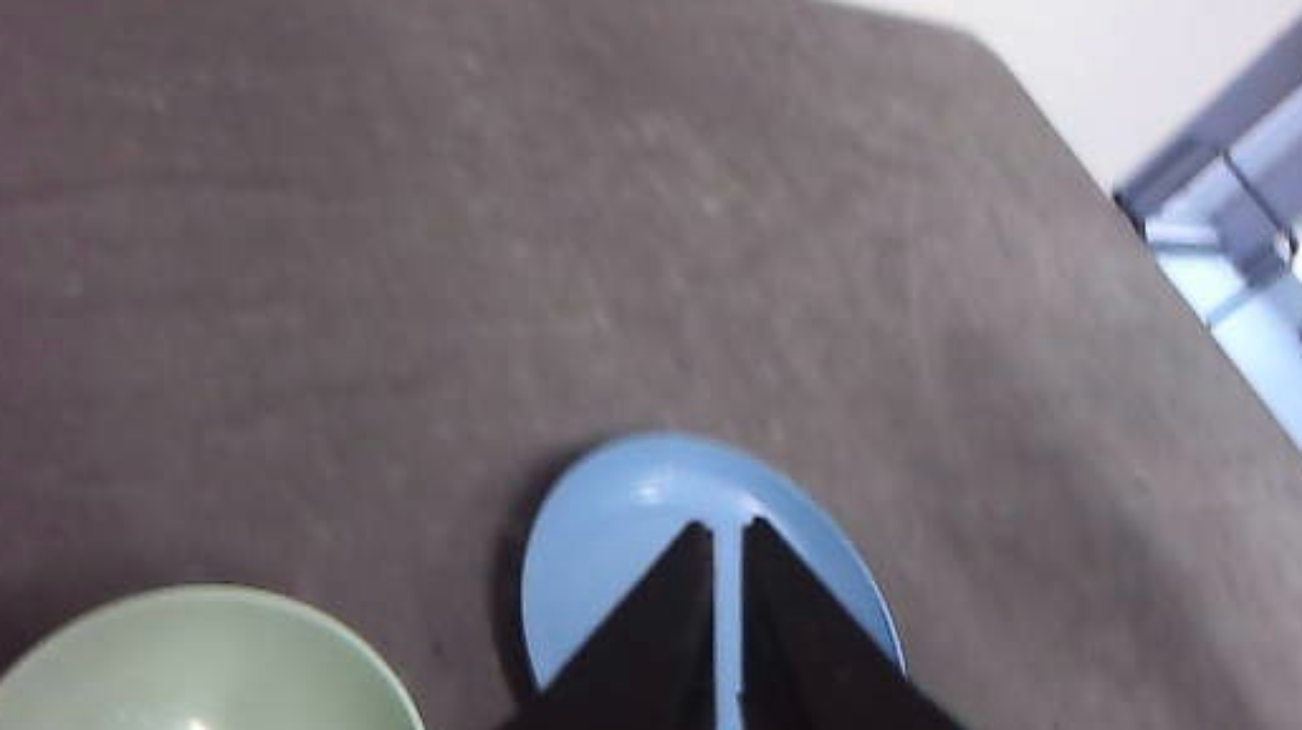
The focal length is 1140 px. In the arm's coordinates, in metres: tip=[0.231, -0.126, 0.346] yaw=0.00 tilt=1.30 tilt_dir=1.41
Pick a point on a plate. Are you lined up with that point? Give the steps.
Plate: at (600, 544)
Where the gripper would land if lowered vertically: below the image
Error right in the image ≈ 0.106 m
Error up in the image ≈ 0.259 m
Image right, in the arm's axes = (cos(yaw), sin(yaw)) = (cos(0.00), sin(0.00)) = (1.000, 0.000)
Image up, in the arm's axes = (-sin(yaw), cos(yaw)) = (0.000, 1.000)
Move = error right * image right + error up * image up = 0.106 * (1.000, 0.000) + 0.259 * (0.000, 1.000) = (0.106, 0.259) m
New position = tip + move = (0.231, -0.126) + (0.106, 0.259) = (0.337, 0.133) m
Length of the move = sqrt(0.106^2 + 0.259^2) = 0.280 m
Lined up (within 0.02 m)? 0.280 >= 0.02, so no
